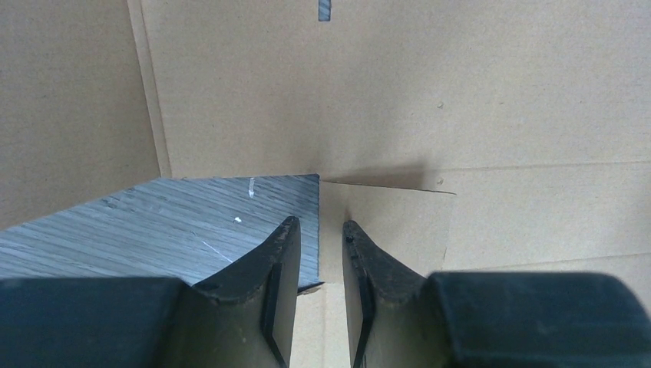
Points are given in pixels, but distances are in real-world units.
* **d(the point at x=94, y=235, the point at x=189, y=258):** 40 mm
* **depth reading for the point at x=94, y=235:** 140 mm
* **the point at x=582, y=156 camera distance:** 170 mm
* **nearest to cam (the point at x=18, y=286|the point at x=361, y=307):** the point at x=18, y=286
